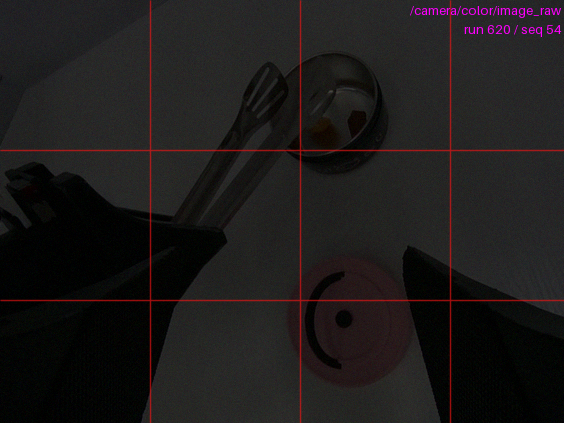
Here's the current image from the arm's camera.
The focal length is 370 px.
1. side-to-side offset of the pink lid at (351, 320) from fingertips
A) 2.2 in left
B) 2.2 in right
B) 2.2 in right
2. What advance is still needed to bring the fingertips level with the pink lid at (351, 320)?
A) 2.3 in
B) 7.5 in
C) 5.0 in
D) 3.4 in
A) 2.3 in
